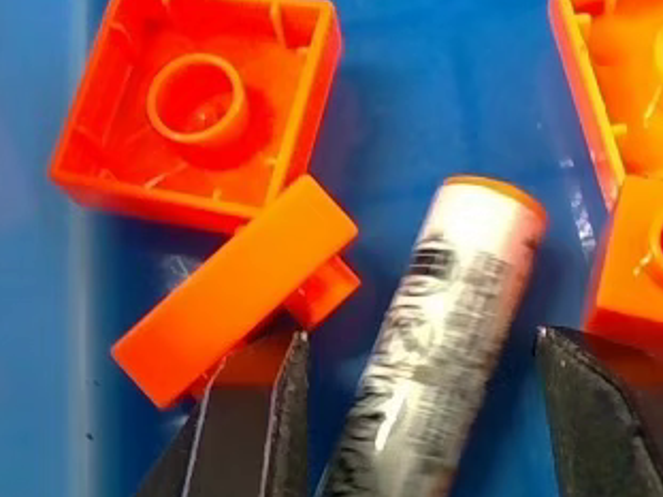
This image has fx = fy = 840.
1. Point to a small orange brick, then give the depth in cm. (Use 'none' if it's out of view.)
(x=237, y=293), 9.9 centimetres
